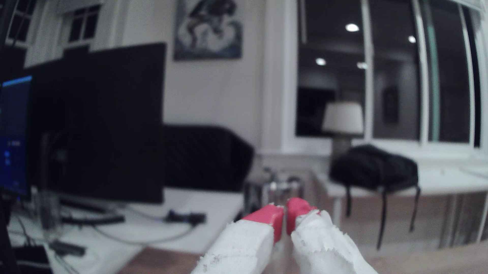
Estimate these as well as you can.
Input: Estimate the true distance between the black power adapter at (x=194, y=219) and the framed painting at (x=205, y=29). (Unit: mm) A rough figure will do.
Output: 1265 millimeters
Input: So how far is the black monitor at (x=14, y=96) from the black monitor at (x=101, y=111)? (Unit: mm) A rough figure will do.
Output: 335 millimeters
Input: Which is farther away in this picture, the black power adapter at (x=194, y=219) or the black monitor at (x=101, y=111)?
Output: the black power adapter
